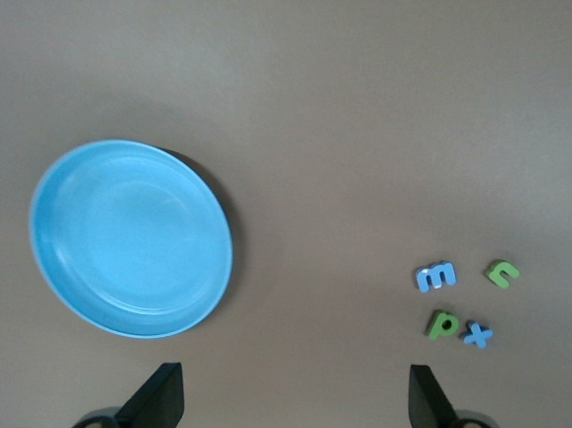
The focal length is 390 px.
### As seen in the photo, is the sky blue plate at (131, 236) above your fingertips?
Yes.

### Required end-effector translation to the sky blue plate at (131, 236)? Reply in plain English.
Reaching the sky blue plate means the fingers travel 0.181 m to the left, 0.047 m up and 0.228 m forward.

